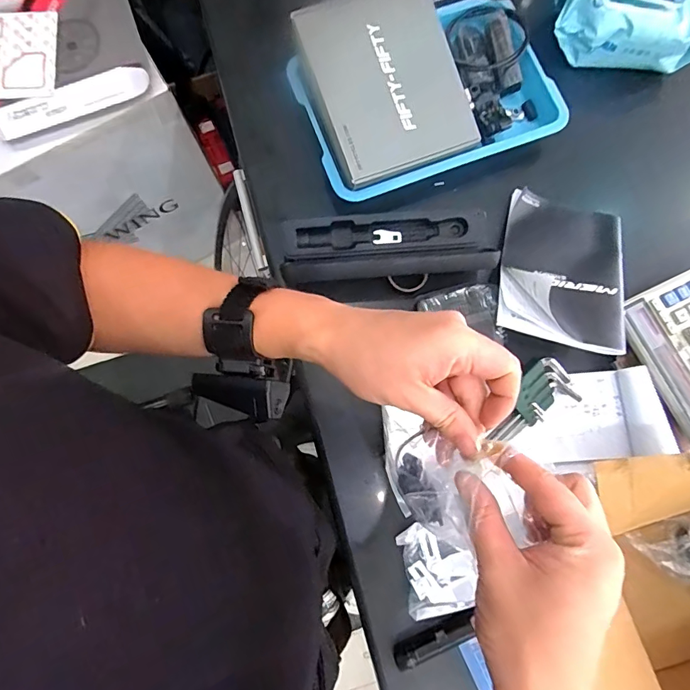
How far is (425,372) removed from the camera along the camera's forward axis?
261mm

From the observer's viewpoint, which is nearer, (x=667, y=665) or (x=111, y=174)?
(x=667, y=665)

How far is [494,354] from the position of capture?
0.839ft

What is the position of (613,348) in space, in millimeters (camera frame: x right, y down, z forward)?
(297, 4, 474)

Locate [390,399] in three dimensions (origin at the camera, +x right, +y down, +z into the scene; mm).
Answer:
(29, 35, 276)

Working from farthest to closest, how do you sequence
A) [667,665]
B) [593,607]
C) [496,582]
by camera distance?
[667,665]
[496,582]
[593,607]

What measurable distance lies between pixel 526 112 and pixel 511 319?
322mm

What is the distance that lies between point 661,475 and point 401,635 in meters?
0.32

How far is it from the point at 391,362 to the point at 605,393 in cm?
37.7

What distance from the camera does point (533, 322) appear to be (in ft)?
1.60

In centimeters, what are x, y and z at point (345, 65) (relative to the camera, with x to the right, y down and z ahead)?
(0.0, -34.0, 52.2)

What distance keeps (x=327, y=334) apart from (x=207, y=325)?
0.09m

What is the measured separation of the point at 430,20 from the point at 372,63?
10.0 cm

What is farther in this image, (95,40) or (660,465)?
(95,40)

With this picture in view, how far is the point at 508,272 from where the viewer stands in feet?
1.70

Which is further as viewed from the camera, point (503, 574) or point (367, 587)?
point (367, 587)

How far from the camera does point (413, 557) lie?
0.49 metres

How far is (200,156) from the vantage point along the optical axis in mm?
1032

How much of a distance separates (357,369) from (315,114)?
41.2 centimetres

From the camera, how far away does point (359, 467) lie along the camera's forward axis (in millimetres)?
529

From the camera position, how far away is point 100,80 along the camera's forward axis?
75.3cm

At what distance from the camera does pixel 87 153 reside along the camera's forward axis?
868 mm

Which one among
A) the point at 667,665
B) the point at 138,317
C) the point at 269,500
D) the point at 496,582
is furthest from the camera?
the point at 667,665
